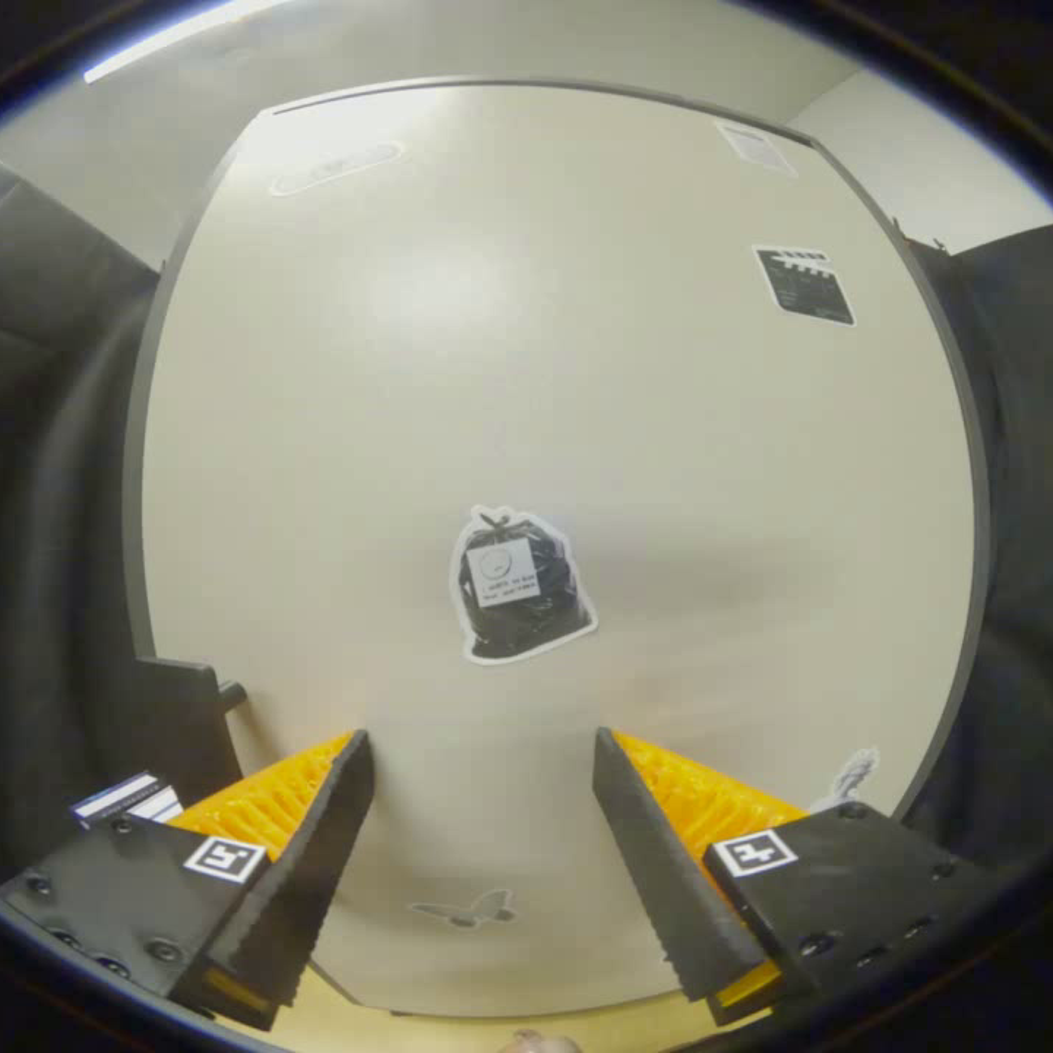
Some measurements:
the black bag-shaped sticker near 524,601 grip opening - 3.8 centimetres.
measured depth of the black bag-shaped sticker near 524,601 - 14.7 centimetres.
